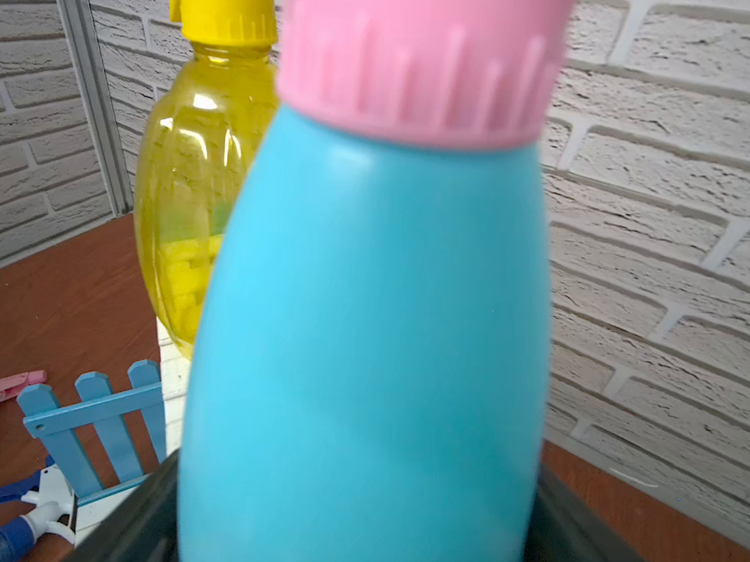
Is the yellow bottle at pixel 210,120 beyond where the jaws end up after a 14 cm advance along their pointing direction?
No

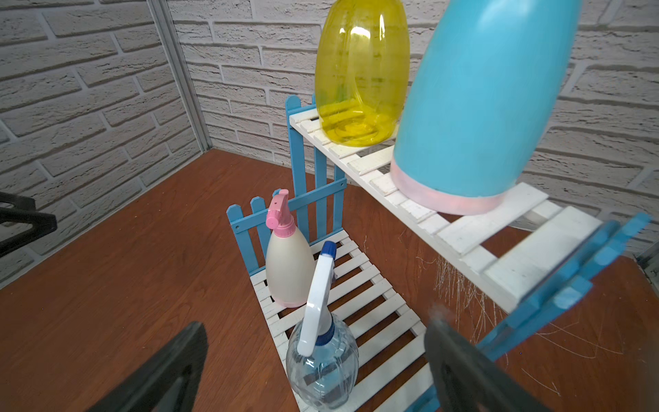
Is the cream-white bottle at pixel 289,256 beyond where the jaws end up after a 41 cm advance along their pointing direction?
No

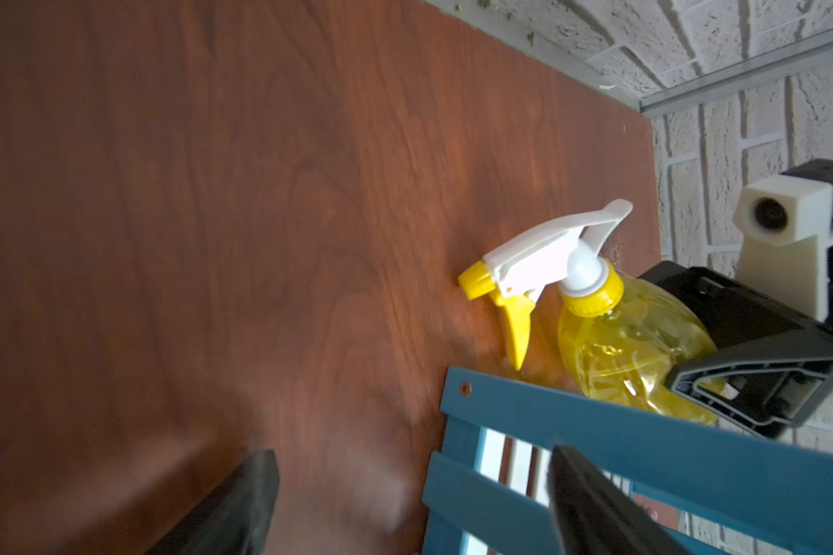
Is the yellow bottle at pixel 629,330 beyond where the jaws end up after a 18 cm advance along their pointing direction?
No

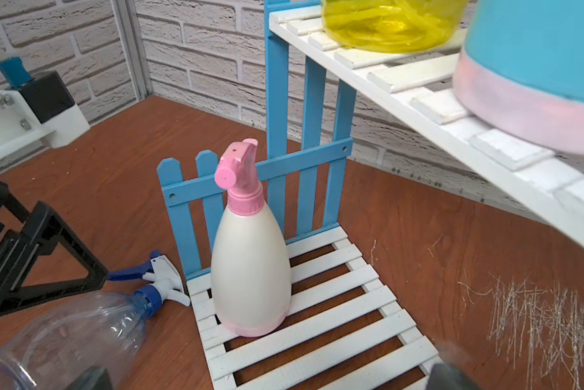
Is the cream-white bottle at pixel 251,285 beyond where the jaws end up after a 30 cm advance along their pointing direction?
No

